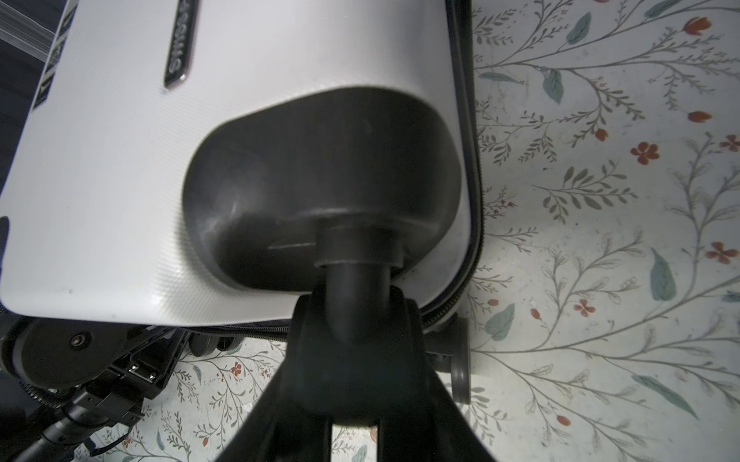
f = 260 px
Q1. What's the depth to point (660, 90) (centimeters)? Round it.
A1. 21 centimeters

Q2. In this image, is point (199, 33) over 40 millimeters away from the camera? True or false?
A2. true

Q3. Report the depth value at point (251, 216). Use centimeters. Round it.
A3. 7 centimeters

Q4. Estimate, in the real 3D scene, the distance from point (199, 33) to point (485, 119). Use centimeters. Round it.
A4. 25 centimeters

